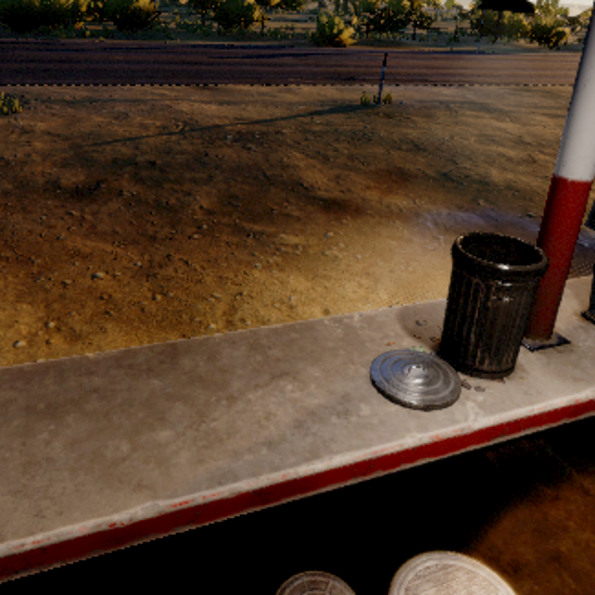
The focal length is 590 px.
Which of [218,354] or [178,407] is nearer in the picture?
[178,407]

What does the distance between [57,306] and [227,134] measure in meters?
5.57

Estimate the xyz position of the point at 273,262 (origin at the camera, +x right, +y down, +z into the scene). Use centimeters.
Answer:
(-24, -38, 607)

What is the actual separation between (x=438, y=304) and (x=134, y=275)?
284 cm

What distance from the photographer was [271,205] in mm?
7246

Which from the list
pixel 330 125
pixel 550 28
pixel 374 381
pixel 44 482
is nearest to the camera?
pixel 44 482

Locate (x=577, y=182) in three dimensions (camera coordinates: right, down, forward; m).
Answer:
(2.02, -0.84, 4.09)

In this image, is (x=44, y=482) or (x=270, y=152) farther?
(x=270, y=152)

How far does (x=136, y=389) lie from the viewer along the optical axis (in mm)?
3952

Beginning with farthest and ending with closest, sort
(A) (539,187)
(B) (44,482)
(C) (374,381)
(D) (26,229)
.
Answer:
(A) (539,187)
(D) (26,229)
(C) (374,381)
(B) (44,482)

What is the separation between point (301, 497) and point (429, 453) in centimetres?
86

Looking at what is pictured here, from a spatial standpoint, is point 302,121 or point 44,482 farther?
point 302,121

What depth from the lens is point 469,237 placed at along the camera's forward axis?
4.29 m

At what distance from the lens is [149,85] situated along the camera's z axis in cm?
1282

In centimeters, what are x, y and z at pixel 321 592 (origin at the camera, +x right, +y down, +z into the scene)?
(12, 140, 306)

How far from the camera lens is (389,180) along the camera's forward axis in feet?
27.8

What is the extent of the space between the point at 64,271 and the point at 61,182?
2.32 metres

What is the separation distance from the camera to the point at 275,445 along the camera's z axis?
359 cm

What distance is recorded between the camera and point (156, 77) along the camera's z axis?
525 inches

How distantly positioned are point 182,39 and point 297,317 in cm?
2036

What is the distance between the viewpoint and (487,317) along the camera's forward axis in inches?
159

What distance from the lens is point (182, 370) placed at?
4150 millimetres

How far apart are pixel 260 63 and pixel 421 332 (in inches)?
558
